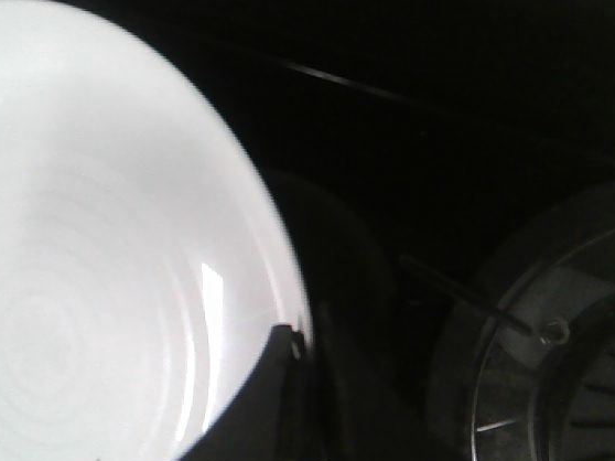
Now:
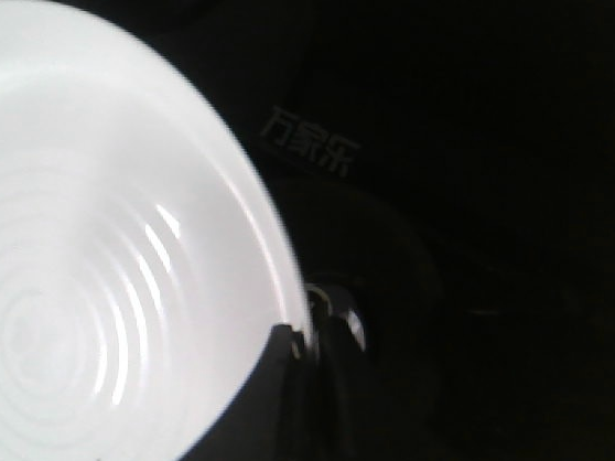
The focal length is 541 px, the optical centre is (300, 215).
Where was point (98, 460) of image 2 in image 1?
moved
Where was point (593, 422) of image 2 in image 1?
out of view
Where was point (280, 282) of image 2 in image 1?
moved
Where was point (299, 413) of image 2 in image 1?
on the gripper
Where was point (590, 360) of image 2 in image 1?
out of view
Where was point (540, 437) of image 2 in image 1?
out of view
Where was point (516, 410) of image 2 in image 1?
out of view
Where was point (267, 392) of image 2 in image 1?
on the gripper
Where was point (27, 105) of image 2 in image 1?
out of view
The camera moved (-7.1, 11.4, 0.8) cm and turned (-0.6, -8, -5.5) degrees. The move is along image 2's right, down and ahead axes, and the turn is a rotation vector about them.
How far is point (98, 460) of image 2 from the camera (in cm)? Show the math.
In image 1: it moved, so can't triangulate
Estimated depth: about 13.7 cm
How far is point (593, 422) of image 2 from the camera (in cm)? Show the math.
In image 1: out of view, so can't triangulate
Estimated depth: about 17.7 cm
